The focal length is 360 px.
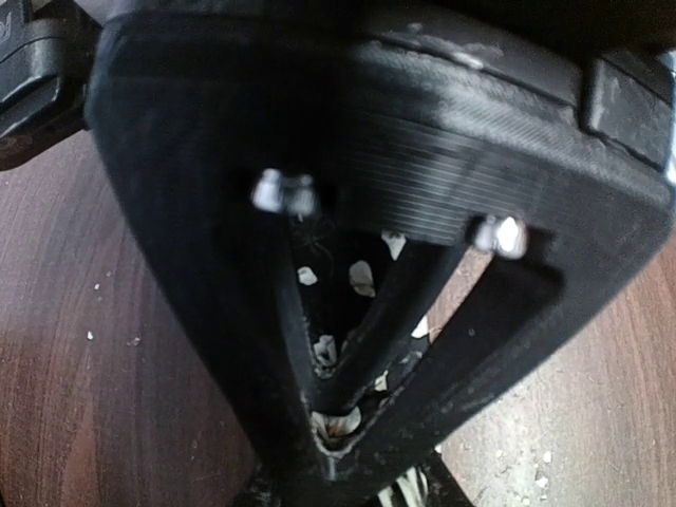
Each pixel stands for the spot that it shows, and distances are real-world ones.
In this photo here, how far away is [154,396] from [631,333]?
7.10 inches

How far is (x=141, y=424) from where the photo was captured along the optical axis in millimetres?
105

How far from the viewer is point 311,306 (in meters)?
0.11

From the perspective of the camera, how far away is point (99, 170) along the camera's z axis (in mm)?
156

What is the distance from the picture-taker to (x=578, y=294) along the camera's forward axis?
0.04m

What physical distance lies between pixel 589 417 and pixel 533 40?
0.12 meters

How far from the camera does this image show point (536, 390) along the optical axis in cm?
10.3

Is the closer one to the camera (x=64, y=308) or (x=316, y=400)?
(x=316, y=400)

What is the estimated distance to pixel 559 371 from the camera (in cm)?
10.4

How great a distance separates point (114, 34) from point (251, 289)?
0.03m

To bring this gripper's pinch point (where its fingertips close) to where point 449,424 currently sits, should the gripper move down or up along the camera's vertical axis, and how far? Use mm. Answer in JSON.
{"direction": "up", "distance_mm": 28}

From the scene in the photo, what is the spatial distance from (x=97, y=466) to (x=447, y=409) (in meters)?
0.13

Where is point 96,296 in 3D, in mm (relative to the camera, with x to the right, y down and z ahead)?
(-107, 14, 126)

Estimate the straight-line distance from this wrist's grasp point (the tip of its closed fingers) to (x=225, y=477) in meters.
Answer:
0.04

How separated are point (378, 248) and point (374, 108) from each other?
0.09m

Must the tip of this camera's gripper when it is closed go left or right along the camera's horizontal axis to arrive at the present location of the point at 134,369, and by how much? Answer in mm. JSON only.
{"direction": "left", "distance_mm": 81}

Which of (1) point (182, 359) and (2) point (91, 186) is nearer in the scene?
(1) point (182, 359)

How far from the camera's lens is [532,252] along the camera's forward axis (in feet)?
0.11

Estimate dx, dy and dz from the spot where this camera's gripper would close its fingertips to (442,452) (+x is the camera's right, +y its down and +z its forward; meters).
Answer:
(0.029, 0.006, 0.005)

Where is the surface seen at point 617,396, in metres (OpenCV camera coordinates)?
(0.099, 0.048, 0.098)

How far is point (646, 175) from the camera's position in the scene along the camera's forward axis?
28 millimetres

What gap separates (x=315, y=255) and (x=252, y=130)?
9.0 cm

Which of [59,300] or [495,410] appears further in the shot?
[59,300]

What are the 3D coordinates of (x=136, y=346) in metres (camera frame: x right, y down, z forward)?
(-0.080, 0.031, 0.117)

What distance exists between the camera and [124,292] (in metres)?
0.13

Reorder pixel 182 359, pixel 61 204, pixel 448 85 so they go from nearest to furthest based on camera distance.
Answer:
pixel 448 85
pixel 182 359
pixel 61 204

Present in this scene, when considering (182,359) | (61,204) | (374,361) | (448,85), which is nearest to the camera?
(448,85)
